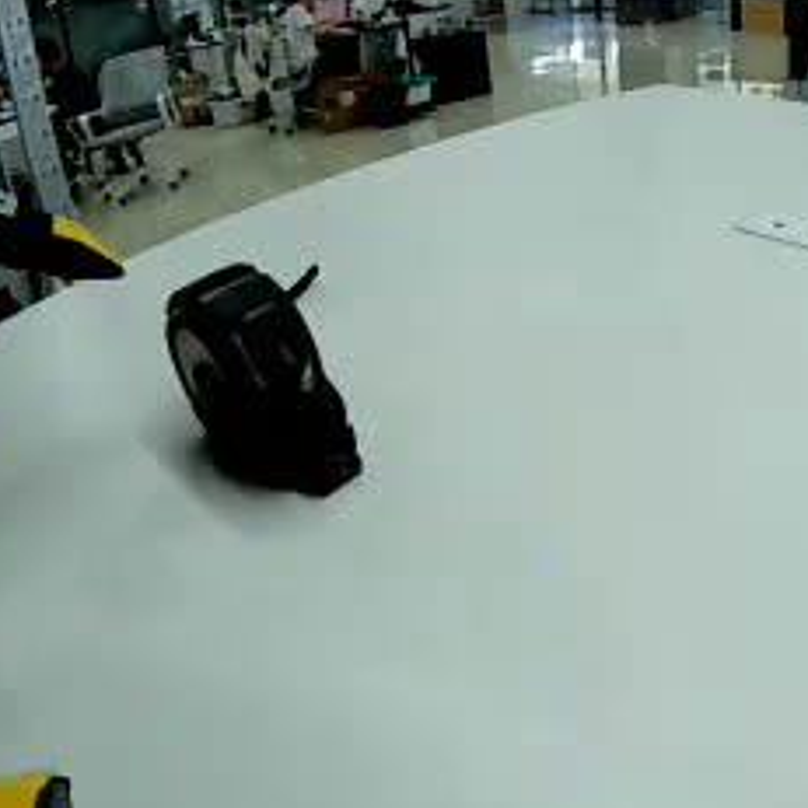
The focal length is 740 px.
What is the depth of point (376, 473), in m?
0.322
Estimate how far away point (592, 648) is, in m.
0.233
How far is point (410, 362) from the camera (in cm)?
39.9
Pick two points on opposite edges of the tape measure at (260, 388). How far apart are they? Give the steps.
True size ≈ 10.1 cm
Edge pixels: (231, 264), (283, 485)
Size in pixels = √((283 - 231)² + (485 - 264)²) = 227 px
